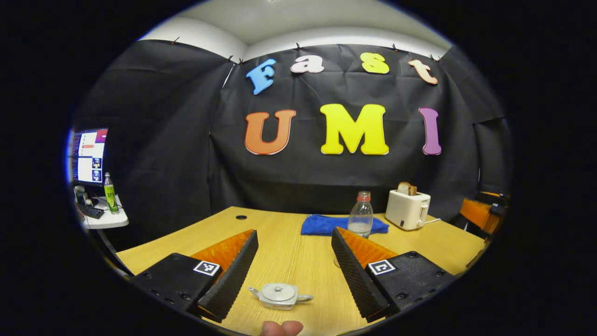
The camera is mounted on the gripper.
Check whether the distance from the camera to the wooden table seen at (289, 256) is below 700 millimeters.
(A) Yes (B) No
A
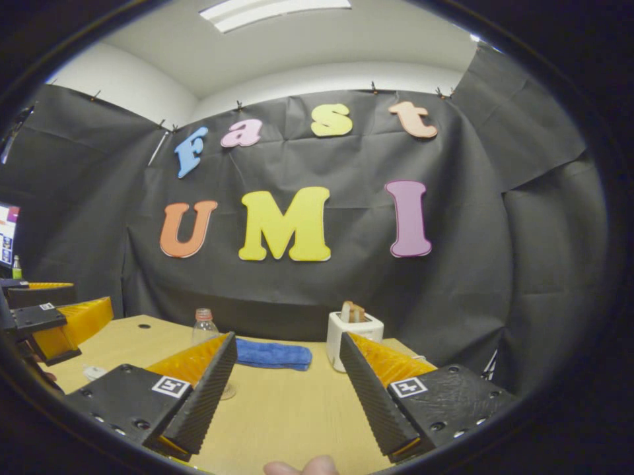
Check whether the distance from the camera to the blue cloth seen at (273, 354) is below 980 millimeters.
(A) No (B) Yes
B
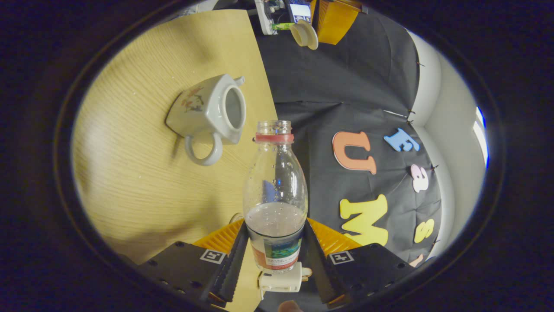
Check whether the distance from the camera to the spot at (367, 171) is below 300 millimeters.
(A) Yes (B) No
B
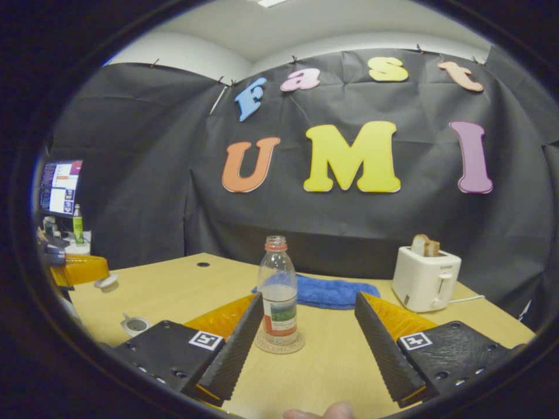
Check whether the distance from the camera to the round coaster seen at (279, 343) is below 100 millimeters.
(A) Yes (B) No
B
